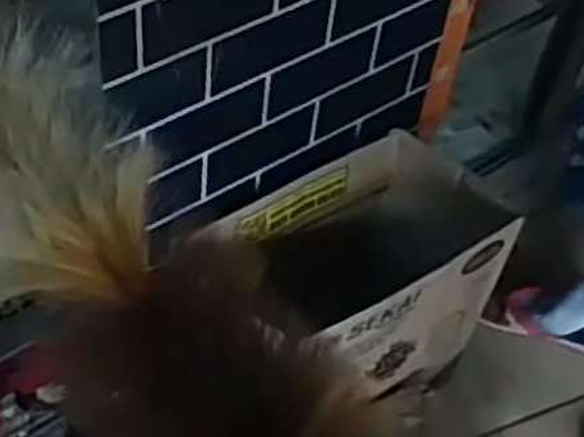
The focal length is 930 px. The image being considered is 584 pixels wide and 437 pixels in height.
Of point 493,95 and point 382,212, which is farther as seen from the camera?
point 493,95

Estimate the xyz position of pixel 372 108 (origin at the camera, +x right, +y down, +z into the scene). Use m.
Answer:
(0.097, -0.133, 1.140)

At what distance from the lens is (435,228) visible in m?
1.13

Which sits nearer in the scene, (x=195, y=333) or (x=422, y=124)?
(x=195, y=333)

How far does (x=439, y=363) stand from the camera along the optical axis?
3.798 feet

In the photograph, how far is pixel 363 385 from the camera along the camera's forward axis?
1.04 meters

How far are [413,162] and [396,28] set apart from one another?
16.5cm

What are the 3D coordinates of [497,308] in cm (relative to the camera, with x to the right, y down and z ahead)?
(29.7, 13.1, 136.4)

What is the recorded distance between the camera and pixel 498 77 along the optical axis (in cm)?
157.4

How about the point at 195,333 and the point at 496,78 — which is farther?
the point at 496,78

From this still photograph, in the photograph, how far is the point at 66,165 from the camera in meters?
0.42

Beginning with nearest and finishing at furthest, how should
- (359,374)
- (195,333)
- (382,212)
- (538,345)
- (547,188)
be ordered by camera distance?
(195,333), (359,374), (382,212), (538,345), (547,188)

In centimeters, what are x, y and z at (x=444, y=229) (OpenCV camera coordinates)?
(18.1, 1.4, 112.2)

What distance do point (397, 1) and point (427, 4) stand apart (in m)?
0.07

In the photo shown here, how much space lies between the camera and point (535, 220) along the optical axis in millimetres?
1640

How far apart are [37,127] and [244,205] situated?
64.2 centimetres

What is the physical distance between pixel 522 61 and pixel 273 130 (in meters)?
0.66

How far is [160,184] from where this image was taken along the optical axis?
93.7 centimetres

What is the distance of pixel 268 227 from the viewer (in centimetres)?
107.2

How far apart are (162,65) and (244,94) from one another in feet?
0.46

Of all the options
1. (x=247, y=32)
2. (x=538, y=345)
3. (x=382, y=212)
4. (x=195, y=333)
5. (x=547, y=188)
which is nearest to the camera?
(x=195, y=333)

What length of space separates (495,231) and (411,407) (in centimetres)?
22.6

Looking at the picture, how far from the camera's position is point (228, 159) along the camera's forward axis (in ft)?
3.27
